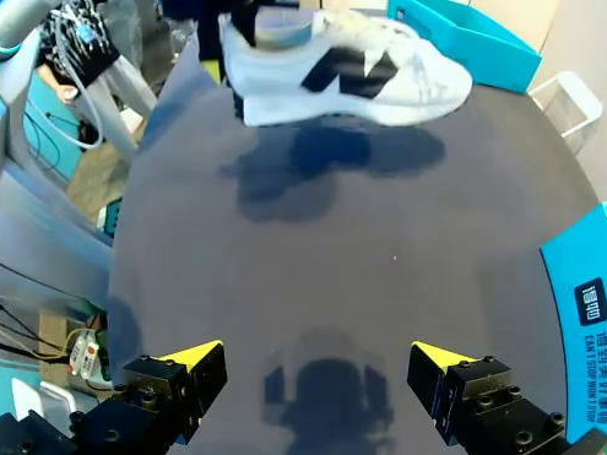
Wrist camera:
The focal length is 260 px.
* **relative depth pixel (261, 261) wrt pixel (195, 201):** -4.9 centimetres
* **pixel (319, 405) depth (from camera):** 21.9 centimetres
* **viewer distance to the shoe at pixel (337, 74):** 22.2 centimetres
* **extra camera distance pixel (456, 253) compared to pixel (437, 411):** 20.8 centimetres
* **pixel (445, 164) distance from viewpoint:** 33.6 centimetres
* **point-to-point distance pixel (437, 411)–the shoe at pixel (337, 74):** 26.9 centimetres
